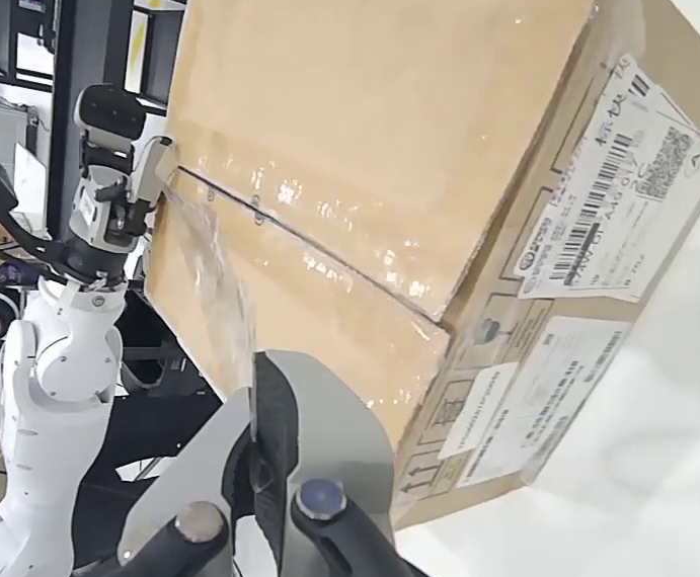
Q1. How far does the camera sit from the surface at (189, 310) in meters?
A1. Roughly 0.356m from the viewpoint.

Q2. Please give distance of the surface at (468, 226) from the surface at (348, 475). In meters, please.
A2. Just about 0.120m.

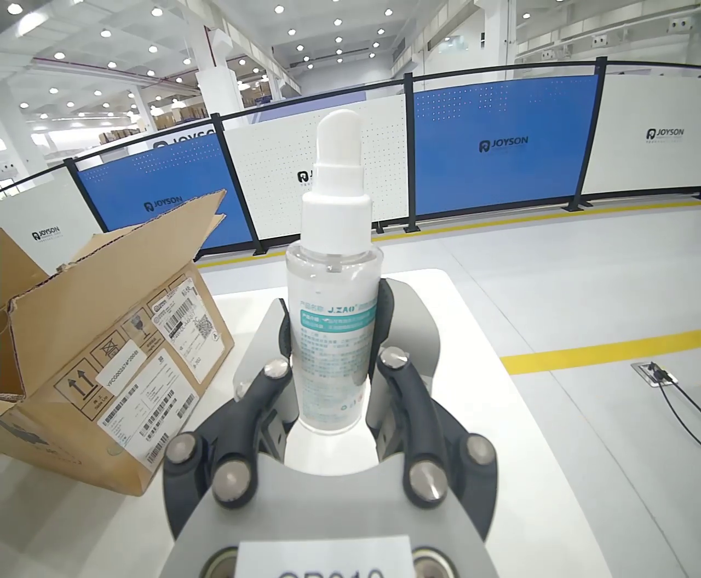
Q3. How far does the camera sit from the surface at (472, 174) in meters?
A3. Roughly 2.298m from the viewpoint.

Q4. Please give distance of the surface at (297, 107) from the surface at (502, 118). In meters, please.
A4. Just about 1.666m.

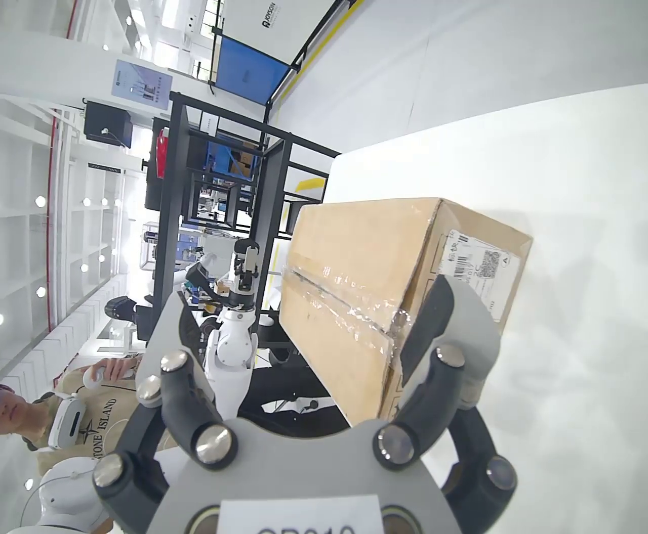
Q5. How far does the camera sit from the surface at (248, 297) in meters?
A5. Roughly 0.528m from the viewpoint.

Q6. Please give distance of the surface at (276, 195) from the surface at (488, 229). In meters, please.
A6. Just about 0.725m.

